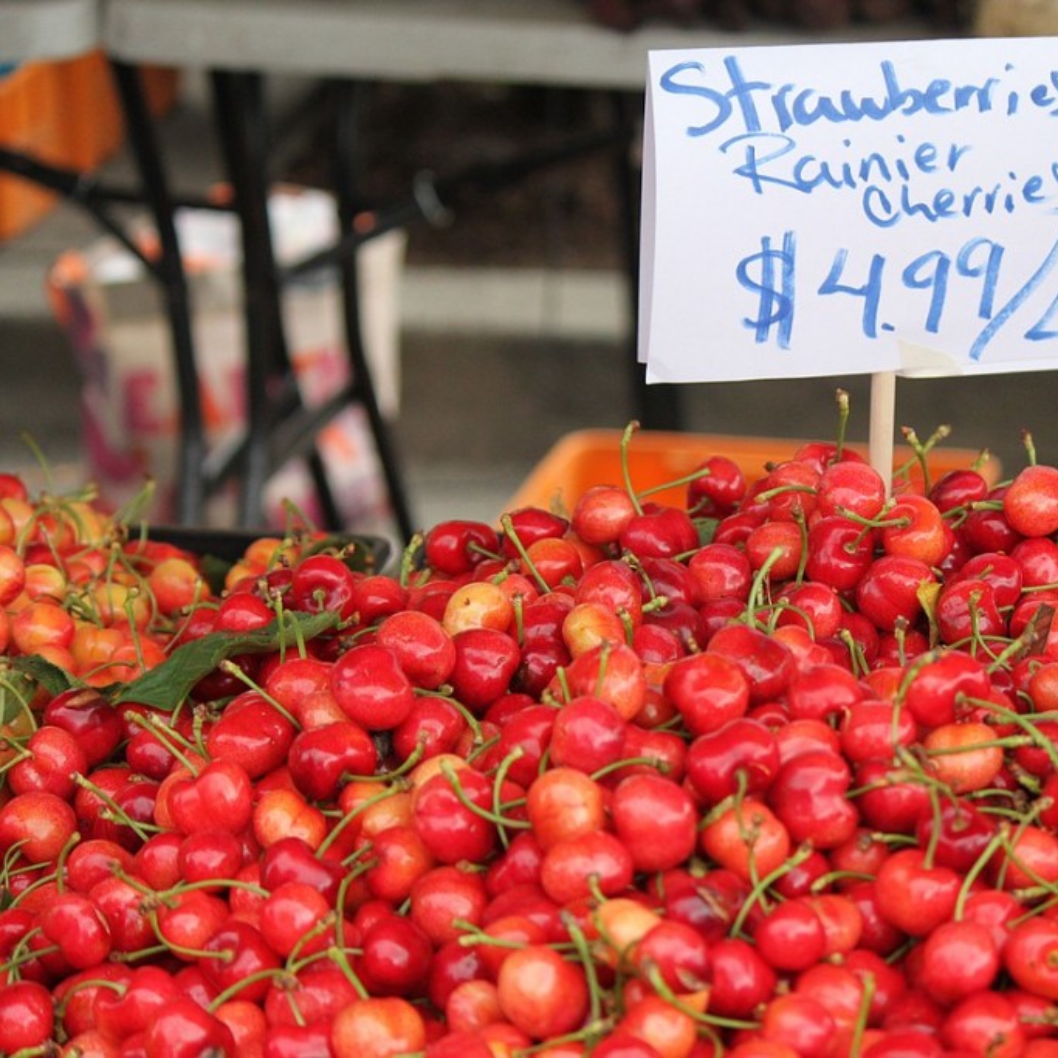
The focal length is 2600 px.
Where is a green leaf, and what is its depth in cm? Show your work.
Pixel: (214, 652)
Edge pixels: (113, 700), (335, 611)
Size in the image = sqrt((335 - 113)**2 + (700 - 611)**2) = 239 px
True size ~ 9.1 cm
Distance from the camera = focal length * true size / size in the image = 2600 * 9.1 / 239 = 99.0 cm
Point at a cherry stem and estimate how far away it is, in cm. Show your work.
Pixel: (587, 967)
Edge pixels: (570, 914), (598, 1018)
Size in the image = sqrt((598 - 570)**2 + (1018 - 914)**2) = 108 px
True size ~ 3.6 cm
Distance from the camera = focal length * true size / size in the image = 2600 * 3.6 / 108 = 86.7 cm
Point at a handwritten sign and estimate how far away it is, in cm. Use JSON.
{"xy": [906, 208], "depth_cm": 102.6}
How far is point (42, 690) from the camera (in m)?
1.02
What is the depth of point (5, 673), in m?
1.00
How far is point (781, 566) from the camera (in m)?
1.02
